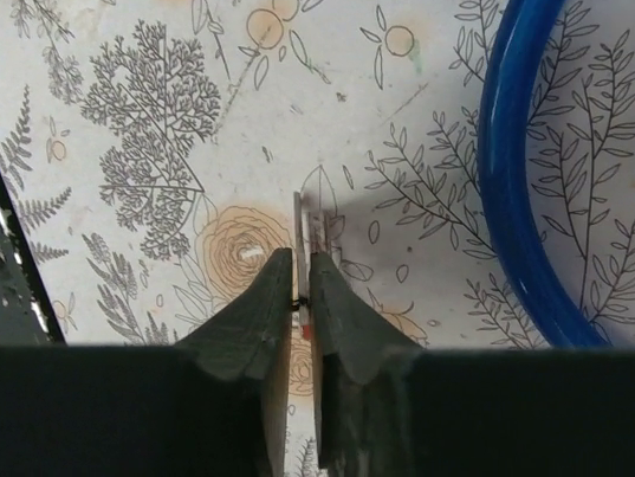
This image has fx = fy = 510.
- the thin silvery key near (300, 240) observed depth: 0.165 meters
